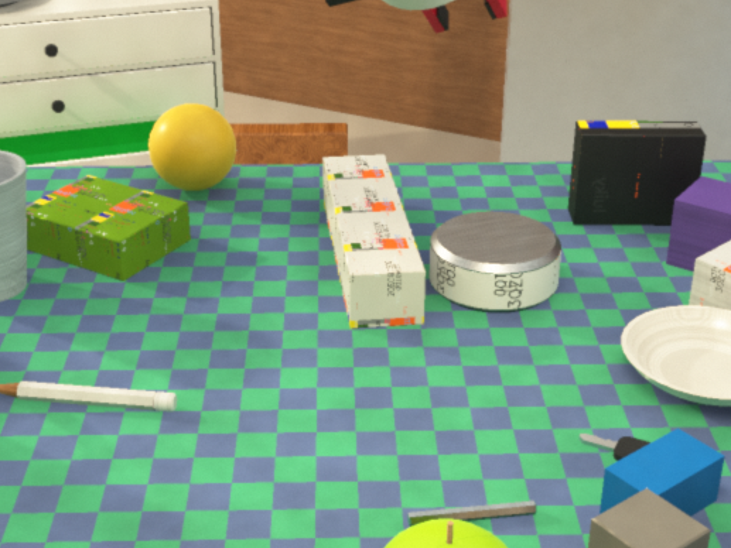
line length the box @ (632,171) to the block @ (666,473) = 32.9 centimeters
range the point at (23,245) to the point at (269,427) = 23.0 centimeters
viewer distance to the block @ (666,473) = 57.2 centimeters
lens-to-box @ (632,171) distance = 85.0 centimeters
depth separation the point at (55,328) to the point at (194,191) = 18.1 centimeters
